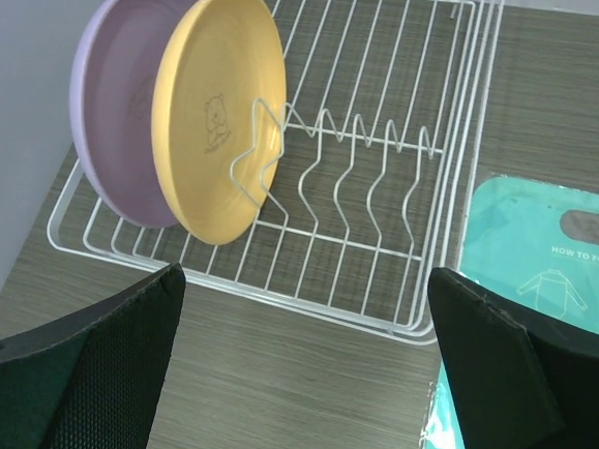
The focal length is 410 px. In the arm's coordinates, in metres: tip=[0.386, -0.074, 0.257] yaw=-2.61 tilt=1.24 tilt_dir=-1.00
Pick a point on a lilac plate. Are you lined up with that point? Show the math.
Lilac plate: pixel (126, 35)
Spot straight below the gripper: (339, 337)
Gap right in the picture ≈ -0.139 m
Gap up in the picture ≈ 0.192 m
Picture right, in the arm's axes = (cos(yaw), sin(yaw)) = (cos(-2.61), sin(-2.61)) = (-0.862, -0.507)
Picture up, in the arm's axes = (-sin(yaw), cos(yaw)) = (0.507, -0.862)
Move = gap right × picture right + gap up × picture up = -0.139 × (-0.862, -0.507) + 0.192 × (0.507, -0.862) = (0.217, -0.095) m
Goal = tip + move = (0.386, -0.074) + (0.217, -0.095) = (0.603, -0.169) m
Length of the move = √(0.217² + (-0.095)²) = 0.237 m
Lined up (within 0.02 m)? 0.237 ≥ 0.02, so no
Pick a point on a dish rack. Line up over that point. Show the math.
Dish rack: pixel (382, 120)
Spot straight below the gripper: (339, 337)
Gap right in the picture ≈ 0.051 m
Gap up in the picture ≈ 0.223 m
Picture right, in the arm's axes = (cos(yaw), sin(yaw)) = (cos(-2.61), sin(-2.61)) = (-0.862, -0.507)
Picture up, in the arm's axes = (-sin(yaw), cos(yaw)) = (0.507, -0.862)
Move = gap right × picture right + gap up × picture up = 0.051 × (-0.862, -0.507) + 0.223 × (0.507, -0.862) = (0.069, -0.218) m
Goal = tip + move = (0.386, -0.074) + (0.069, -0.218) = (0.455, -0.292) m
Length of the move = √(0.069² + (-0.218)²) = 0.229 m
Lined up to begin with (within 0.02 m)? 0.229 ≥ 0.02, so no
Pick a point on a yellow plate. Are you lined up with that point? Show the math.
Yellow plate: pixel (222, 59)
Spot straight below the gripper: (339, 337)
Gap right in the picture ≈ -0.082 m
Gap up in the picture ≈ 0.200 m
Picture right, in the arm's axes = (cos(yaw), sin(yaw)) = (cos(-2.61), sin(-2.61)) = (-0.862, -0.507)
Picture up, in the arm's axes = (-sin(yaw), cos(yaw)) = (0.507, -0.862)
Move = gap right × picture right + gap up × picture up = -0.082 × (-0.862, -0.507) + 0.200 × (0.507, -0.862) = (0.172, -0.131) m
Goal = tip + move = (0.386, -0.074) + (0.172, -0.131) = (0.558, -0.205) m
Length of the move = √(0.172² + (-0.131)²) = 0.216 m
Lined up (within 0.02 m)? 0.216 ≥ 0.02, so no
